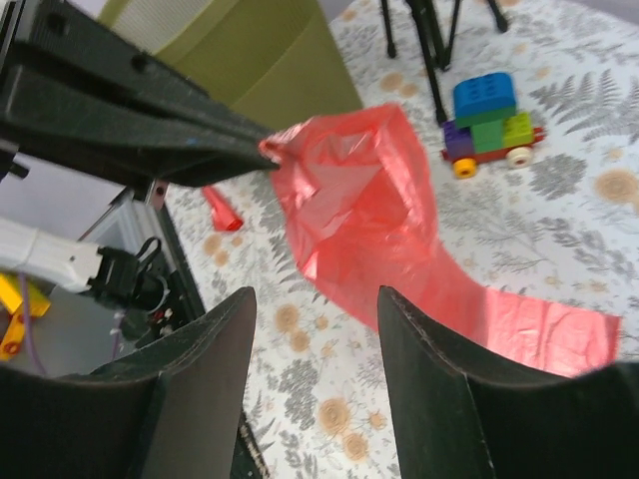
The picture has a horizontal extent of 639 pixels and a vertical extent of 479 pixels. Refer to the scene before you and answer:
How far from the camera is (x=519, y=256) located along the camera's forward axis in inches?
17.41

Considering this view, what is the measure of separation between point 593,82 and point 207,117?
1.690 ft

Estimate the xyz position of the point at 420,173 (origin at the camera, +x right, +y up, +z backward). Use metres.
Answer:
(0.047, 0.033, -0.184)

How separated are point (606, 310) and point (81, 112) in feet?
1.51

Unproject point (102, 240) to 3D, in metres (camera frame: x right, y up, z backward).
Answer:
(-0.472, 0.006, -0.845)

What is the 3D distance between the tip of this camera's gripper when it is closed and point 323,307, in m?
0.39

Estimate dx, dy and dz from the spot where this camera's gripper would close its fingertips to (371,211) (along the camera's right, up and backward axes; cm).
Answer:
(2.6, 3.5, -3.8)

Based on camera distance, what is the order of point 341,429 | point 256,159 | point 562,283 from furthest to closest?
point 341,429 → point 562,283 → point 256,159

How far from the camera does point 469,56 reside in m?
0.58

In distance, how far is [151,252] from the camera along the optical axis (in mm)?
739

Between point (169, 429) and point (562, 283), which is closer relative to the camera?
point (169, 429)

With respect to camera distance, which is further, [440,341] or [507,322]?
[507,322]

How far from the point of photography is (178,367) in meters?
0.07

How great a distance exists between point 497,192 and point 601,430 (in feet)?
1.62

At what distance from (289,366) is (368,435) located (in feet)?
0.45

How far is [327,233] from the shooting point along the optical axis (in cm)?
19.6

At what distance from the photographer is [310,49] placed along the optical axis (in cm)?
48.2

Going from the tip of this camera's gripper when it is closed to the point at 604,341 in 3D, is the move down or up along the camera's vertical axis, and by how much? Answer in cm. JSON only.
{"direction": "down", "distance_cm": 7.6}

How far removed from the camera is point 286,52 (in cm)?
45.9

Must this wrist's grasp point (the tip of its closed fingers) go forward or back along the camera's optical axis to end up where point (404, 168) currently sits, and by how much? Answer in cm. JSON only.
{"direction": "forward", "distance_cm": 2.4}

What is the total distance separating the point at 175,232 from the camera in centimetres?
74.0

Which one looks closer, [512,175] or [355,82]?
[512,175]

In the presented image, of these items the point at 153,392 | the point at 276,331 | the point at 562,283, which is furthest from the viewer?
the point at 276,331

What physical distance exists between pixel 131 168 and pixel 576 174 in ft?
1.53

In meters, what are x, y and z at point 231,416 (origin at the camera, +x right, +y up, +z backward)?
(-0.024, -0.048, -0.108)

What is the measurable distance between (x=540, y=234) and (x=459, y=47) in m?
0.33

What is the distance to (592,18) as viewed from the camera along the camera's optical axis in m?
0.52
